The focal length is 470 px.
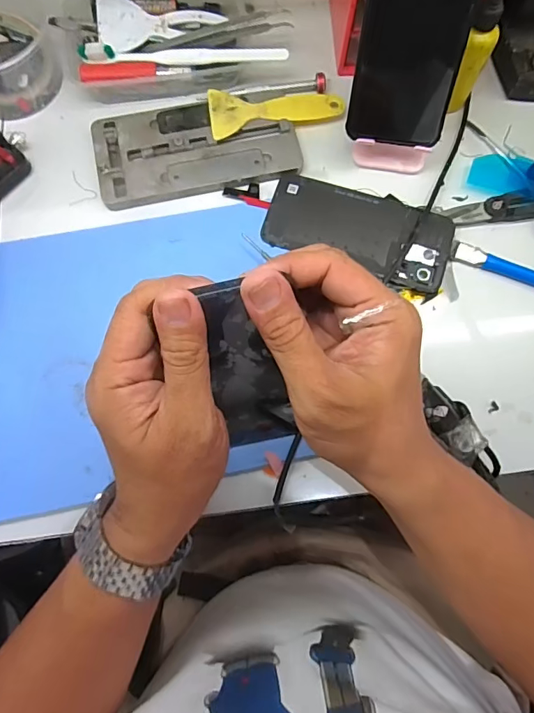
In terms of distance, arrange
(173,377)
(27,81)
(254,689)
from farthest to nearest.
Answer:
(27,81) → (254,689) → (173,377)

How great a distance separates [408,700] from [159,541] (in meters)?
0.187

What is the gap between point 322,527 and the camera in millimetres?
493

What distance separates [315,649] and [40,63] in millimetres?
541

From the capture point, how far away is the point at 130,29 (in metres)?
0.422

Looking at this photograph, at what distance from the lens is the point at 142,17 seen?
0.423m

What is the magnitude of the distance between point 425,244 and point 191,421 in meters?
0.275

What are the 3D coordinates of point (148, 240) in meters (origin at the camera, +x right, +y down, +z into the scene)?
(-0.102, -0.101, 0.399)

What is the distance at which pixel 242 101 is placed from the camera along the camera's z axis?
1.380ft

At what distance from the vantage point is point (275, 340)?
0.220m

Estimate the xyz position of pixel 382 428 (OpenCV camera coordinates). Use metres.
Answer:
(0.055, 0.033, 0.221)

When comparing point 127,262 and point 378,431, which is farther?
point 127,262

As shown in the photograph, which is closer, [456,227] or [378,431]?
[378,431]

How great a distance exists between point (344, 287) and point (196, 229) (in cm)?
21.2

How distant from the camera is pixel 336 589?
1.333 ft

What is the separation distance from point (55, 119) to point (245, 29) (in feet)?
0.645

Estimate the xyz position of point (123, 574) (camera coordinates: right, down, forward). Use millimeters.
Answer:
(-76, 116, 257)

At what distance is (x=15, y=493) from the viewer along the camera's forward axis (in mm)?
352

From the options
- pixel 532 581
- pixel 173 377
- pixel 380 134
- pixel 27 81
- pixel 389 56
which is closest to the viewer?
pixel 173 377

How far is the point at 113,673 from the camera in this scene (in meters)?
0.296

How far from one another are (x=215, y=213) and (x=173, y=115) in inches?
4.13

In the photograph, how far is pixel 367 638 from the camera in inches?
13.25

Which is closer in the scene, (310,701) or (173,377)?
(173,377)
